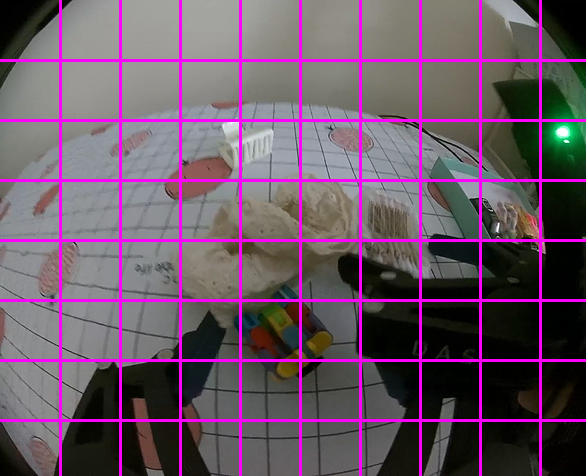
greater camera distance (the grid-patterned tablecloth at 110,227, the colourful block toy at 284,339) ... The grid-patterned tablecloth
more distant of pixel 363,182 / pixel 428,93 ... Pixel 428,93
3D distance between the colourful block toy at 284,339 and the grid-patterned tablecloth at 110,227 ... 7.5 inches
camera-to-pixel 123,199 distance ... 7.1 inches
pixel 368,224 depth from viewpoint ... 5.4 inches
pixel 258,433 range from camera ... 3.7 inches
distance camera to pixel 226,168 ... 8.2 inches
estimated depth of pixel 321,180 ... 5.4 inches
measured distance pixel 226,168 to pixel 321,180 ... 4.6 inches
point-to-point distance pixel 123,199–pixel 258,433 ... 9.3 inches
